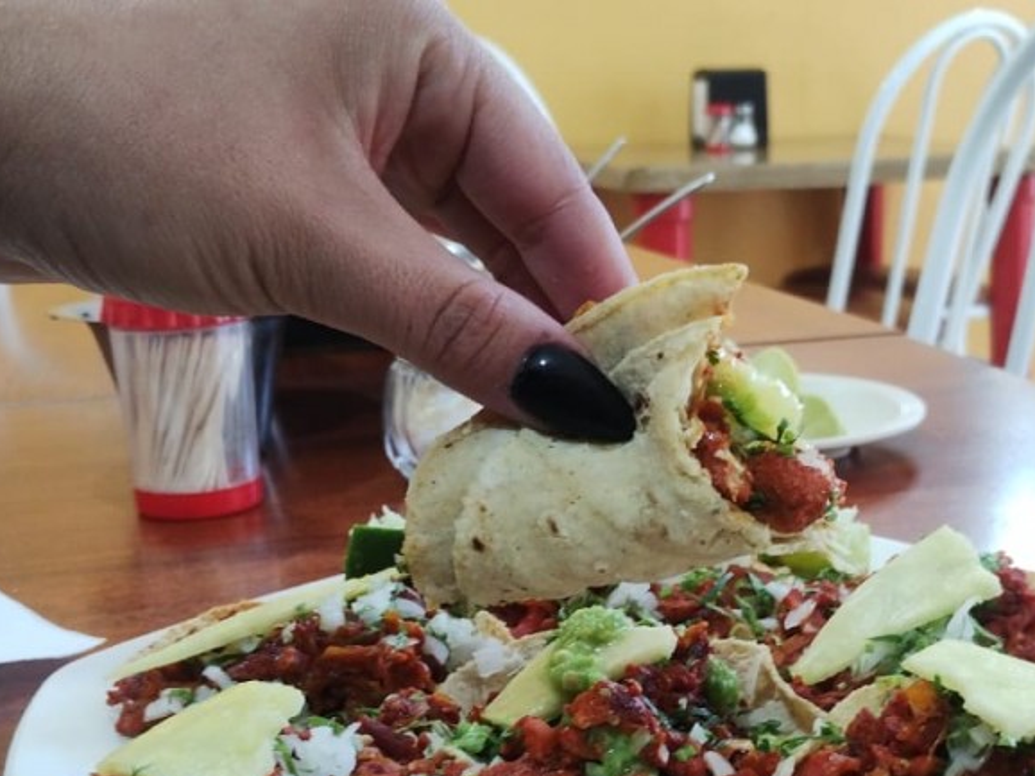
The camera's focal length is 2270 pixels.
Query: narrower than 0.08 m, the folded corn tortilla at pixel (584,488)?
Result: Yes.
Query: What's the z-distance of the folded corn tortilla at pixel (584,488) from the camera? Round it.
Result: 46 cm.
